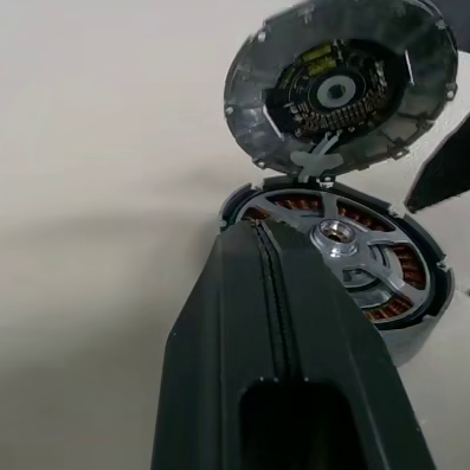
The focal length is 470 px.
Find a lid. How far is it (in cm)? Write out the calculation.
Pixel: (343, 77)
Endpoints: (235, 136), (449, 29)
Size in the image = √((449 − 235)² + (136 − 29)²) = 239 px
Physical size ≈ 8.2 cm
Depth = focal length × physical size / size in the image = 470 × 8.2 / 239 = 16.1 cm
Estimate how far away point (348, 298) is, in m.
0.070
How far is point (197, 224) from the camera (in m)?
0.220
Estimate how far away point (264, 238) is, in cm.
8.5
